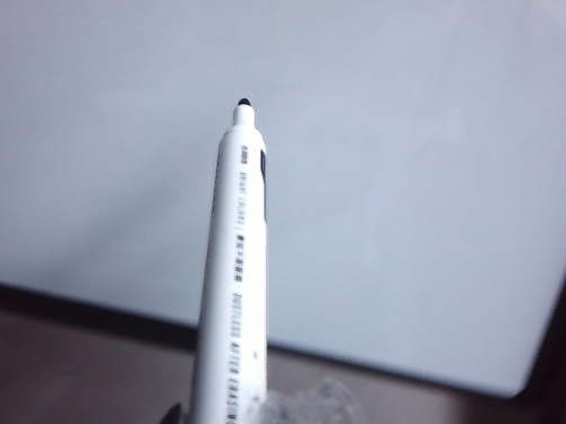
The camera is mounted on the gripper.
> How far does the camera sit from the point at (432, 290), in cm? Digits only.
45.9
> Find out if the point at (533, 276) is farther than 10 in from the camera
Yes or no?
Yes.
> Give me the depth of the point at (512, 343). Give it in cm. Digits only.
46.8
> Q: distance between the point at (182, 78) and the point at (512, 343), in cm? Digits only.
36.9
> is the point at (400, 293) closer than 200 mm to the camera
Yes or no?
No.
